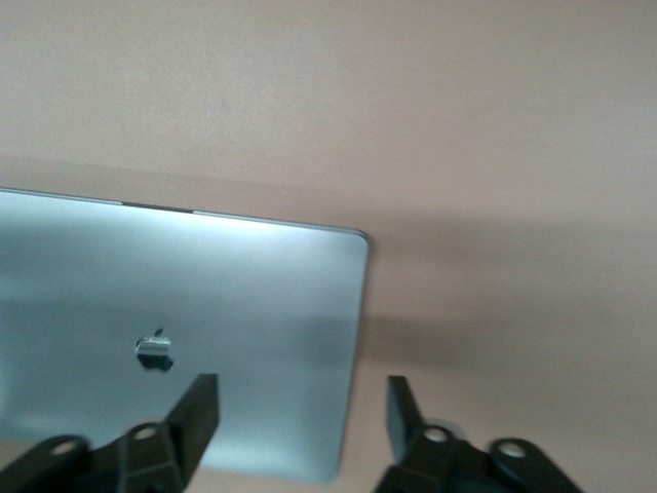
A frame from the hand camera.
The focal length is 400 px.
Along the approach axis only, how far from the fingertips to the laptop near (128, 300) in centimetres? Along where the gripper points, the separation between its tips and the laptop near (128, 300) is 13.5 cm.
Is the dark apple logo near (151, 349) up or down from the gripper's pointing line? For pointing at the dark apple logo near (151, 349), the required vertical shift in the gripper's frame is down.
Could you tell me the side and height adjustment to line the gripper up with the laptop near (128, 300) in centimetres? The end effector points straight at the laptop near (128, 300) after shifting 14.0 cm left and 0.5 cm up.
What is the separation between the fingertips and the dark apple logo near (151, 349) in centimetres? The Euclidean distance from the gripper fingertips to the dark apple logo near (151, 349) is 19.0 cm.
